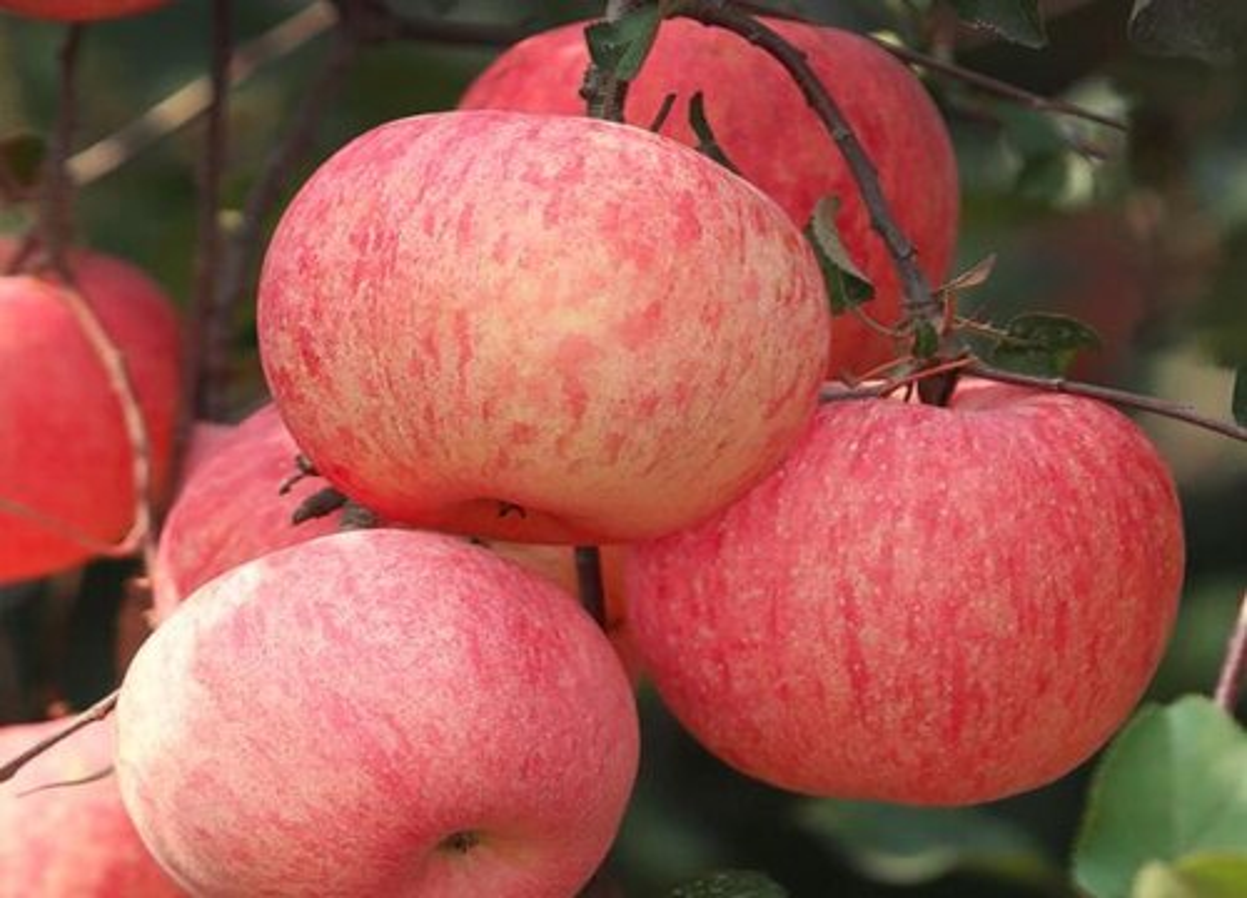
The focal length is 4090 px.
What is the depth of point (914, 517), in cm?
62.7
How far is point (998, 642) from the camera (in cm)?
62.8
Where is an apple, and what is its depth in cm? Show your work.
Position in the image: (537, 328)
Opposite edges: (263, 298), (826, 352)
Span in the image = √((826 - 263)² + (352 - 298)²) = 566 px
Real span ≈ 8.4 cm
Distance from the camera = focal length × real span / span in the image = 4090 × 8.4 / 566 = 60.7 cm
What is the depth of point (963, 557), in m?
0.626
